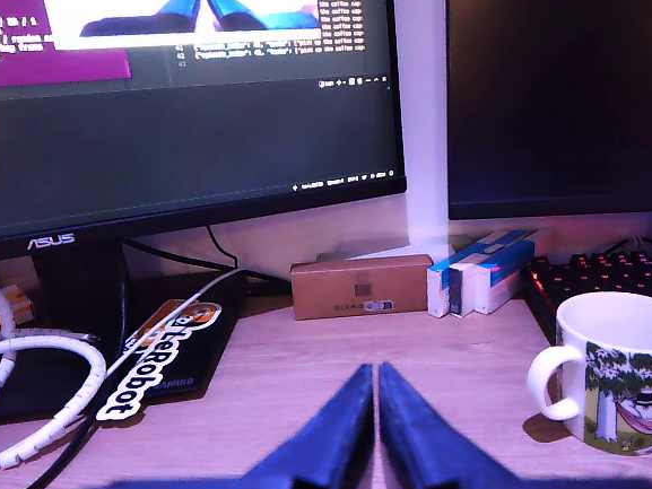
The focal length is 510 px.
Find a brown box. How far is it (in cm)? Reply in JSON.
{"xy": [359, 286], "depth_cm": 53.1}
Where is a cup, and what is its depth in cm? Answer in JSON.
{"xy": [622, 374], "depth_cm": 29.8}
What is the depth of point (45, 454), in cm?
37.1
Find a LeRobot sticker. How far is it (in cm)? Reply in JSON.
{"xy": [159, 357], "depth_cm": 45.4}
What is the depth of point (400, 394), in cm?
10.8
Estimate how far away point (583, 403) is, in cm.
32.4
